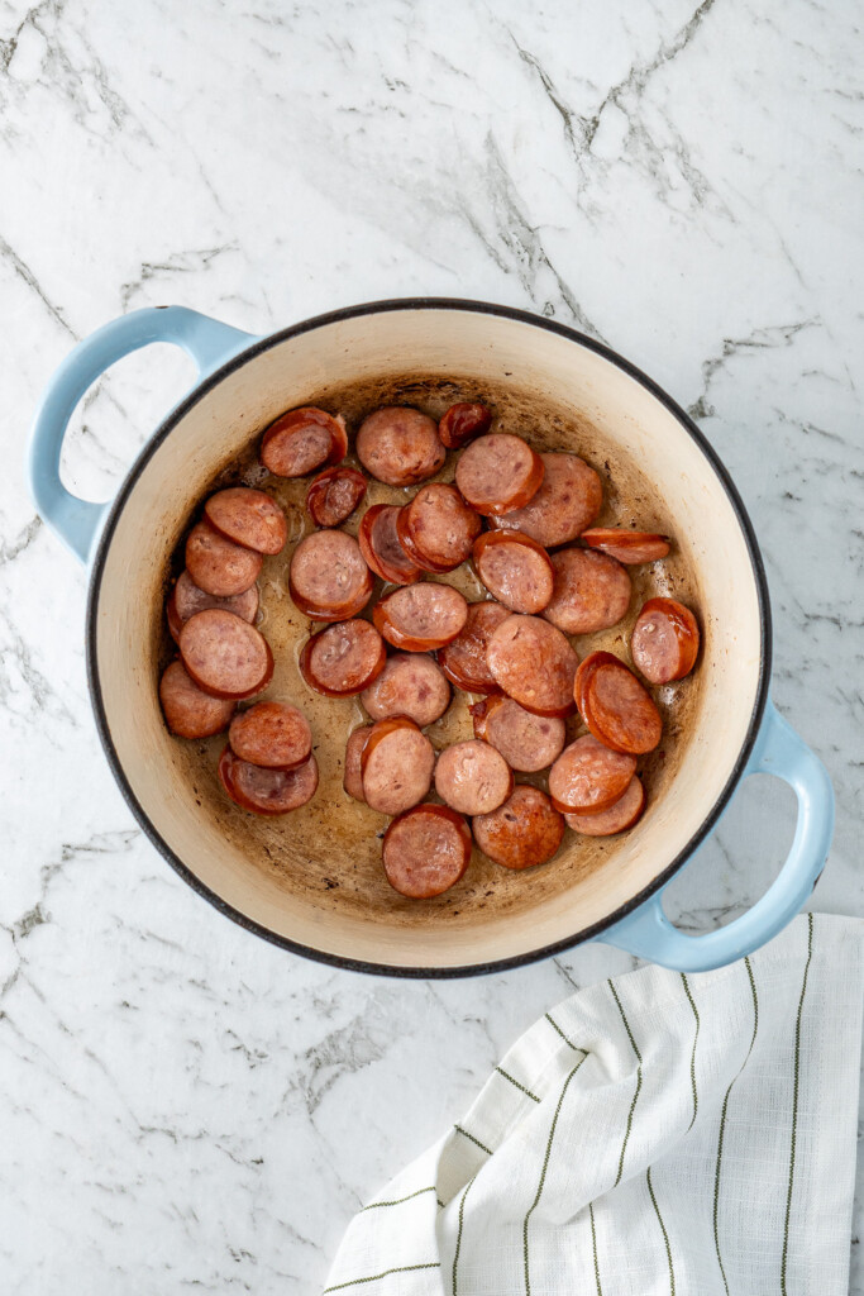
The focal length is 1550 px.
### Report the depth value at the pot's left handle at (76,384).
561mm

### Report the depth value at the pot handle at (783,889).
565mm

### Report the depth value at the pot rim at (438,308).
588mm

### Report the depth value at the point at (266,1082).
679mm

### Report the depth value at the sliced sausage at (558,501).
659mm

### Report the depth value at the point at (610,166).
678mm

